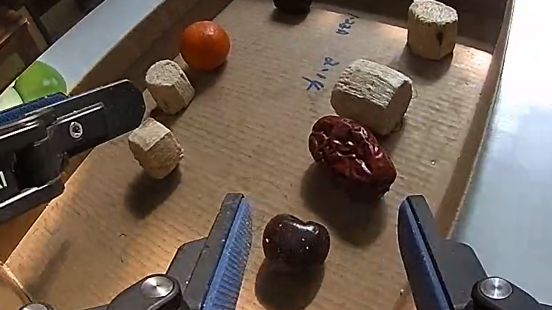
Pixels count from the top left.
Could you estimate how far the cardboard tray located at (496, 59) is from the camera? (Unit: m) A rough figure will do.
0.21 m
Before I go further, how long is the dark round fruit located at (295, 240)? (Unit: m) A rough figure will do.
0.03 m
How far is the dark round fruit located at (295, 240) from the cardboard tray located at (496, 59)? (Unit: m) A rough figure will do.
0.14 m
